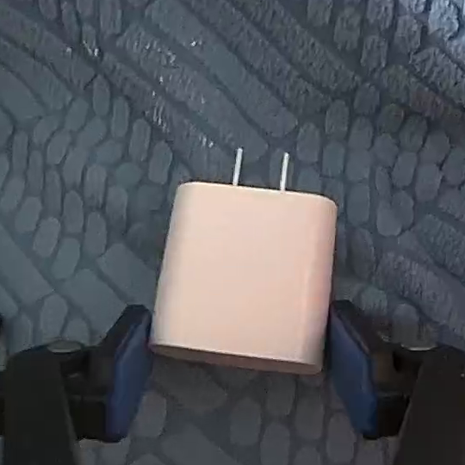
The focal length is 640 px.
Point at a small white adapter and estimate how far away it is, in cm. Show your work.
Location: (251, 255)
Edges: (235, 366), (256, 188)
Size in pixels = √((256 - 235)² + (366 - 188)²) = 179 px
Physical size ≈ 4.0 cm
Distance from the camera = focal length × physical size / size in pixels = 640 × 4.0 / 179 = 14.3 cm
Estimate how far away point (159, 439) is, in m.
0.19
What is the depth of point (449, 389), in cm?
8.0
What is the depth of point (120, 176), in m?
0.23
